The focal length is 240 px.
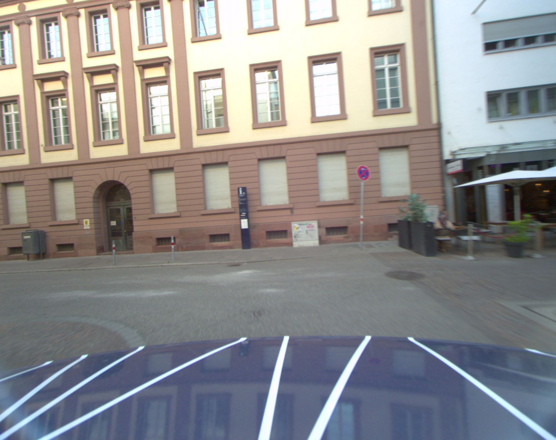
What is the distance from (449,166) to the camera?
9.78 metres

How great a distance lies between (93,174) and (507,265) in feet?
54.8

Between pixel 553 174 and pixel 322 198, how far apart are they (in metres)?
7.93

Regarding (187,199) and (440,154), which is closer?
(440,154)

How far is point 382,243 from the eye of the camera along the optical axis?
10399 mm

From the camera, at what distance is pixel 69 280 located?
28.0ft

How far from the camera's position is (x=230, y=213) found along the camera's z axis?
11.3m

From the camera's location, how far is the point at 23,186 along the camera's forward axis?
1298 cm

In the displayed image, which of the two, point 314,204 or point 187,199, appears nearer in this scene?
point 314,204

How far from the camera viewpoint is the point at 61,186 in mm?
12782

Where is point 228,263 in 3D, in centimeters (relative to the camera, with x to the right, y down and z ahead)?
(-183, 163, 912)

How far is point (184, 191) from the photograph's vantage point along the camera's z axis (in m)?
11.6

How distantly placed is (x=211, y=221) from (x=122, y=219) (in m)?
5.10

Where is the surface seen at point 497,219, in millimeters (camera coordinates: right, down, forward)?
(9214, -23, 9771)

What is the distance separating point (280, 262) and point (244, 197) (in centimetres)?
373

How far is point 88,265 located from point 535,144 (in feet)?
64.1

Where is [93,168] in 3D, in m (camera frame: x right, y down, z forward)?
(-9.09, -2.55, 12.24)

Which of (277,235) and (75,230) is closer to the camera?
(277,235)

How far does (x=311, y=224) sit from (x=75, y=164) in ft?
39.3

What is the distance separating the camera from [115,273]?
9.32m

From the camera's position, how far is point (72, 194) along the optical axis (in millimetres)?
12739
